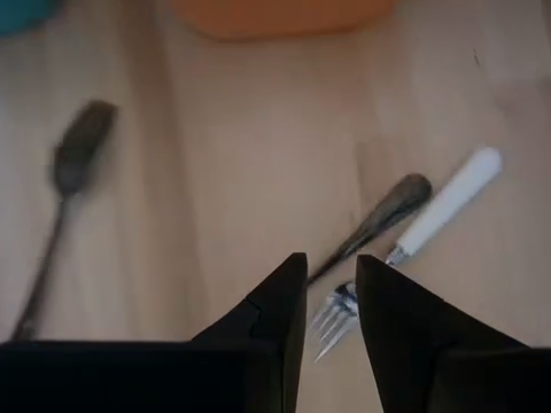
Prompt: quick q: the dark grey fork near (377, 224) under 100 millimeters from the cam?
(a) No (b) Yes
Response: a

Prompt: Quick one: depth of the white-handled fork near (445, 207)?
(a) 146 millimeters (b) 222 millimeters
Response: b

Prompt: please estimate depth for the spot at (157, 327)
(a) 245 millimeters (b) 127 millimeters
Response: a

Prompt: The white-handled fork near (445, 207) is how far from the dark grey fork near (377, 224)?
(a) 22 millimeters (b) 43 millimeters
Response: b

